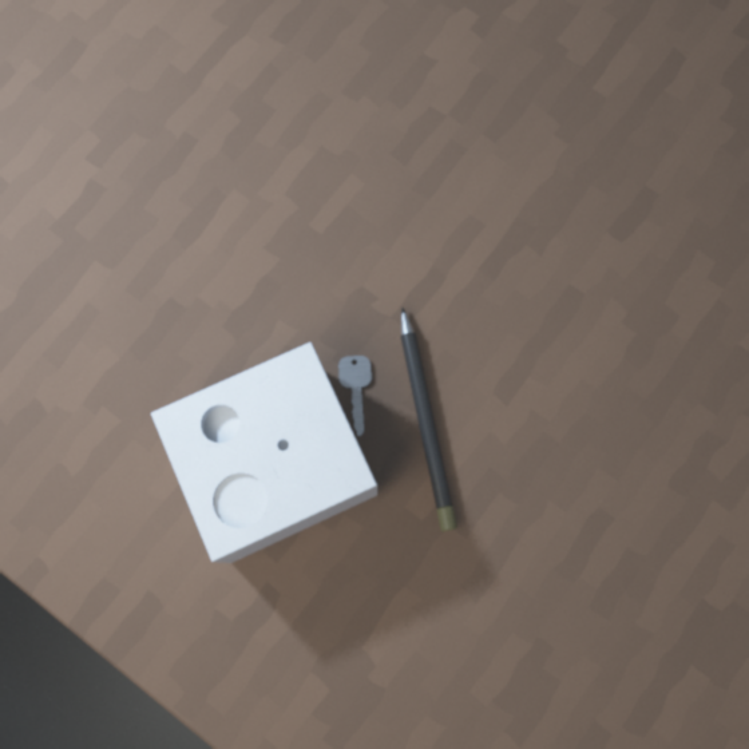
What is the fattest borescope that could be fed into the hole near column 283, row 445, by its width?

0.7 cm

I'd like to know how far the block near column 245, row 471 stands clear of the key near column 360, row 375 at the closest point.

0.5 cm

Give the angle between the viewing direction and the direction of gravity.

13°

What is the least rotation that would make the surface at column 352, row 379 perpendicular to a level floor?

89°

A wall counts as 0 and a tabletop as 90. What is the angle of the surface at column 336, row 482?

90°

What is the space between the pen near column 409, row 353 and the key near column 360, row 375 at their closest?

2.3 cm

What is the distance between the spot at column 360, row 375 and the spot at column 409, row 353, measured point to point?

3.6 cm

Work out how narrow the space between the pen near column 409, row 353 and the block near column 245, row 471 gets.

3.5 cm

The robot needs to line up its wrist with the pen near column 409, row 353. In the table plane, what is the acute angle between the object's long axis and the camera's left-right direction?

79°

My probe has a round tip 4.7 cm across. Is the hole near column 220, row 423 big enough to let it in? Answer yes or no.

No

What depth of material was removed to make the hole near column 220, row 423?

1.0 cm

